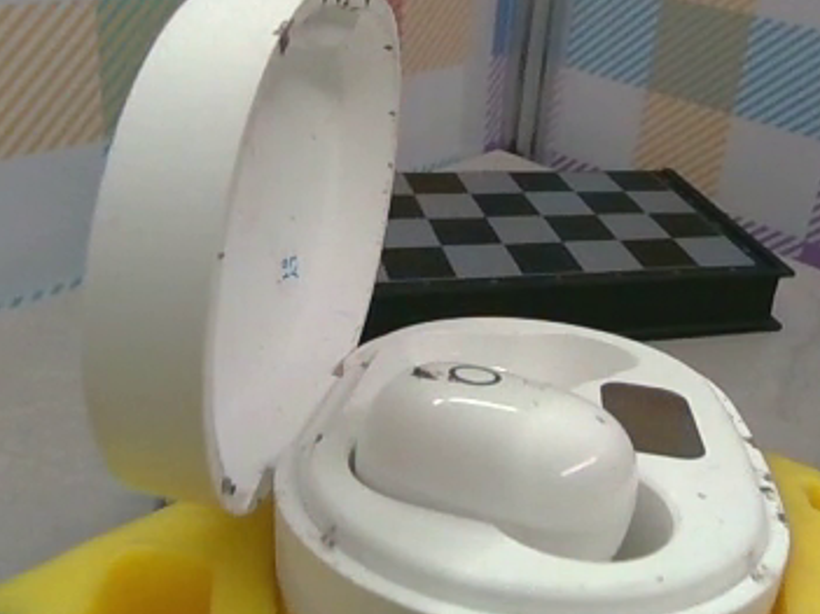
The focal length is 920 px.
Prompt: If a divider is placed between the earbud at (x=494, y=447) and the hinged lid at (x=197, y=206), on which side of it in the image does the hinged lid at (x=197, y=206) end up, left or right?
Response: left

Prompt: Reading the photo row by row from the top, which of the earbud at (x=494, y=447) or the hinged lid at (x=197, y=206) would you reach first?
Response: the hinged lid

Prompt: With x counting up from the image's left edge, would assigning the hinged lid at (x=197, y=206)'s x to the earbud at (x=494, y=447) by mistake give an x that is too large or too small?
Response: too small

